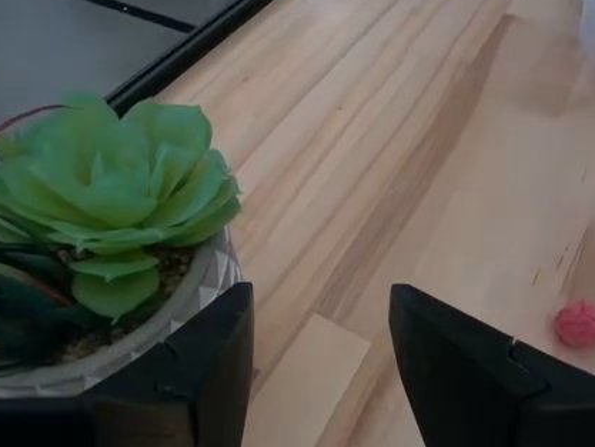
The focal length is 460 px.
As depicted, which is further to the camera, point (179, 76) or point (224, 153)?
point (179, 76)

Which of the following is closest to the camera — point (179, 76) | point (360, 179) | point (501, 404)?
point (501, 404)

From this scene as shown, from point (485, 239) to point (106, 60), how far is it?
7.216ft

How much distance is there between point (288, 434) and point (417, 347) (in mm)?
191

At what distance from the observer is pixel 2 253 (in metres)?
0.147

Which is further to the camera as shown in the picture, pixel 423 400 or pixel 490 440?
pixel 423 400

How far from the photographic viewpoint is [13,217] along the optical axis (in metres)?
0.152

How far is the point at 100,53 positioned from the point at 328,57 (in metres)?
2.045

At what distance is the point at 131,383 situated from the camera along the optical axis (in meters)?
0.060

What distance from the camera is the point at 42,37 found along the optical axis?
2276 millimetres

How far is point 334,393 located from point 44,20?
2762 millimetres

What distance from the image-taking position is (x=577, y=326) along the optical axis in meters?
0.274

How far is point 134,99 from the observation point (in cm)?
43.5

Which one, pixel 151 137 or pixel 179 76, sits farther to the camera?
pixel 179 76

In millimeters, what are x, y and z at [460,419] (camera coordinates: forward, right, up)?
(76, 26, -32)

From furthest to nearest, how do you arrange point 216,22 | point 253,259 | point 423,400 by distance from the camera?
point 216,22
point 253,259
point 423,400

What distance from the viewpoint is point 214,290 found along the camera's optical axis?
17.5cm

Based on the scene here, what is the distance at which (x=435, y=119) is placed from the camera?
41.4 centimetres

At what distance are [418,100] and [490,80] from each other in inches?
2.98

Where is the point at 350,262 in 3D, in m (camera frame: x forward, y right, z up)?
(0.325, 0.037, -0.027)

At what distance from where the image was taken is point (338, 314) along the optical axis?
0.984ft

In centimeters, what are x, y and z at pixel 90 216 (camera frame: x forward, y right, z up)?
(15.9, -7.3, 0.3)

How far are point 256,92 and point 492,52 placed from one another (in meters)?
0.244
